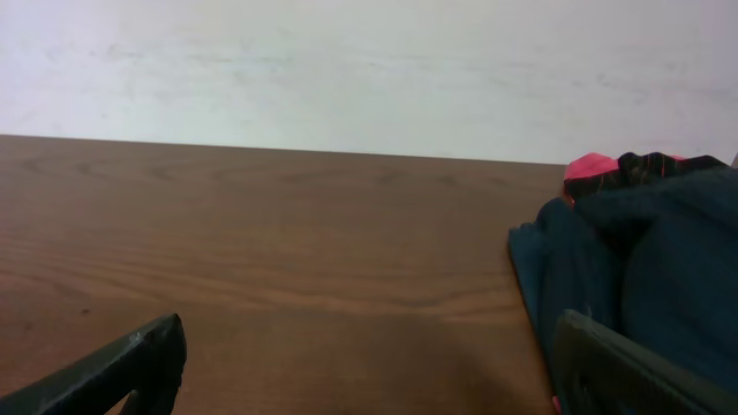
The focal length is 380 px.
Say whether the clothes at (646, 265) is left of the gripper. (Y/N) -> N
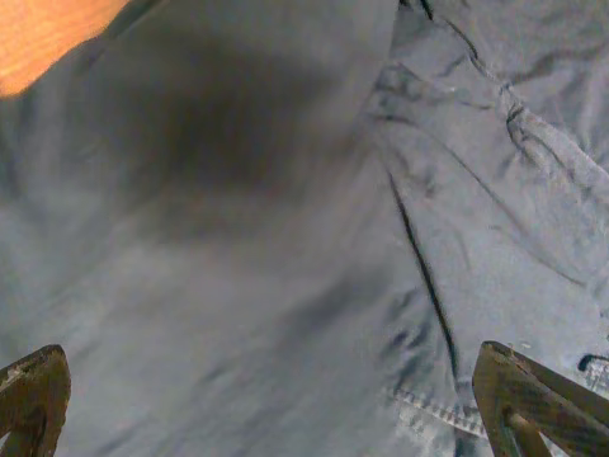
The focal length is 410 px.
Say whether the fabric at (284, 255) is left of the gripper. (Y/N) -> N
